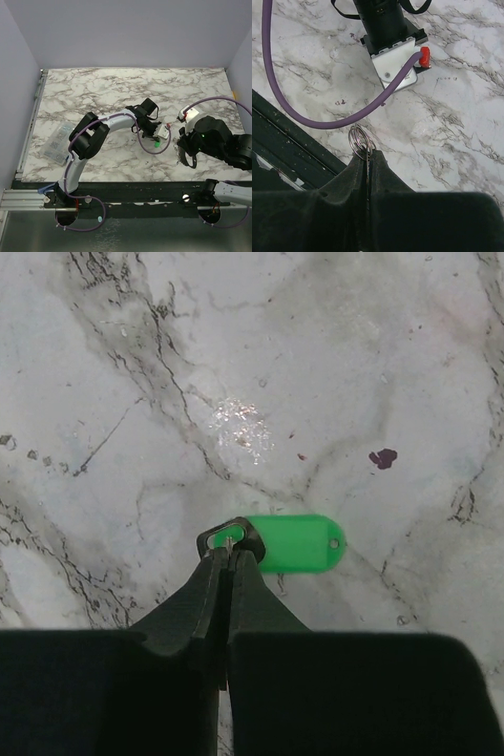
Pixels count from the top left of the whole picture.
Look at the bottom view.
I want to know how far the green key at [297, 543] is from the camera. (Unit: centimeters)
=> approximately 15.2 cm
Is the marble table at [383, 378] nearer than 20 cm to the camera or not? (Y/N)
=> Y
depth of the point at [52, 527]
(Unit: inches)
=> approximately 6.9 in
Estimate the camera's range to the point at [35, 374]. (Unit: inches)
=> approximately 6.9 in
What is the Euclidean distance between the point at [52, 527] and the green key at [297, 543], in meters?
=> approximately 0.104 m
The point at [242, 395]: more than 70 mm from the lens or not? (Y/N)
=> Y
